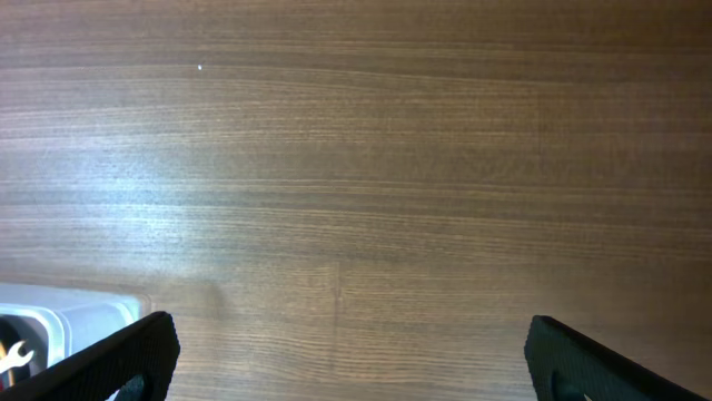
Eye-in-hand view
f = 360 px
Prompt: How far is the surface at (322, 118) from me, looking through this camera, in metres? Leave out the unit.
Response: 0.320

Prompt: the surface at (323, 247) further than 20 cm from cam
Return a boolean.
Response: true

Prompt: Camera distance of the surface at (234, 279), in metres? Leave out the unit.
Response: 0.320

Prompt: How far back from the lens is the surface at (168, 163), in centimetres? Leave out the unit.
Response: 33.1

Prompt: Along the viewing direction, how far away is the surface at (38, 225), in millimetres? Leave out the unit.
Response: 340

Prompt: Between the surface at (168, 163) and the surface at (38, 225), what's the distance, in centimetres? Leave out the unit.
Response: 14.2

